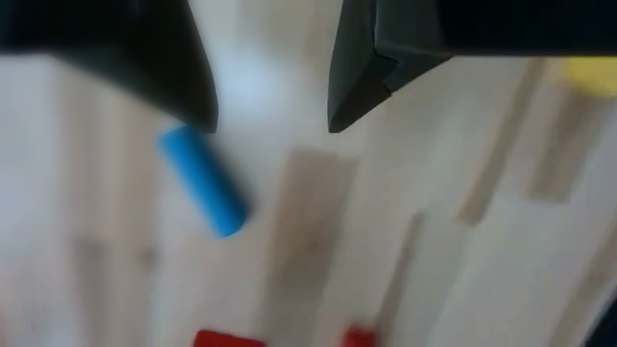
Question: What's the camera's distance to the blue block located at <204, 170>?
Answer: Approximately 199 mm

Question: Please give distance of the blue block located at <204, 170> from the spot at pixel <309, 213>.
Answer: Approximately 76 mm

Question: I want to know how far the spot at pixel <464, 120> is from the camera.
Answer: Approximately 188 mm

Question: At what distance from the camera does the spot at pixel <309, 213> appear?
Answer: Approximately 219 mm

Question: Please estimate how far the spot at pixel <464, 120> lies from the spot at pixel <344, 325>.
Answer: Approximately 173 mm

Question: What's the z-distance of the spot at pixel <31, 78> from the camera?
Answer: Approximately 214 mm

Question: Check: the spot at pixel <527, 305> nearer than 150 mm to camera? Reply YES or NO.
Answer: NO

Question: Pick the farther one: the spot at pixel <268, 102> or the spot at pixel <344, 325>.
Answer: The spot at pixel <344, 325>

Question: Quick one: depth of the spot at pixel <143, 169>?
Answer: Approximately 225 mm

